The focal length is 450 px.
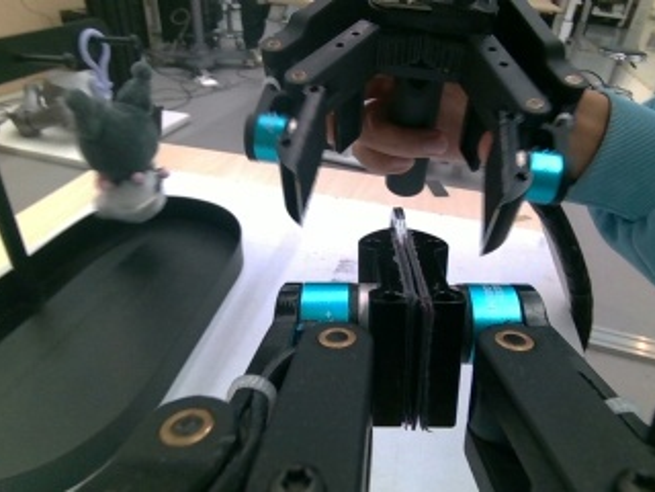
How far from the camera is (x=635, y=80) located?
3142 mm

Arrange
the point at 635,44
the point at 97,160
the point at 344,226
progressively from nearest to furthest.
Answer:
the point at 97,160 → the point at 344,226 → the point at 635,44

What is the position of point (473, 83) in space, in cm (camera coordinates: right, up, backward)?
(5.7, 6.3, -16.8)

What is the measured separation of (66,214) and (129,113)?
199mm

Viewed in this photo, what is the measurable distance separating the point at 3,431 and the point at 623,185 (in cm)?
39.1

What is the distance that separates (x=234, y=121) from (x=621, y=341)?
6.987 ft

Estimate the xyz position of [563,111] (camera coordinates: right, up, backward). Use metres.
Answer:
(0.082, 0.046, -0.147)

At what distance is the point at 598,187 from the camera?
242 mm

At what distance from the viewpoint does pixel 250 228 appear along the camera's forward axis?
47.8 centimetres

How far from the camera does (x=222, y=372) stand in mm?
322

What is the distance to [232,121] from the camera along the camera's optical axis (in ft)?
8.307

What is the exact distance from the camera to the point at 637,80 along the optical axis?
10.312ft

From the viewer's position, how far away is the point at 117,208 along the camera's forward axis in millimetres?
397

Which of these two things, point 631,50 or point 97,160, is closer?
point 97,160

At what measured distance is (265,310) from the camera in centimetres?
37.6

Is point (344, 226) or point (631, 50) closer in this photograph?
point (344, 226)

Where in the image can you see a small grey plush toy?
(119, 138)

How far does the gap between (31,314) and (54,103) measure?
84.31 inches
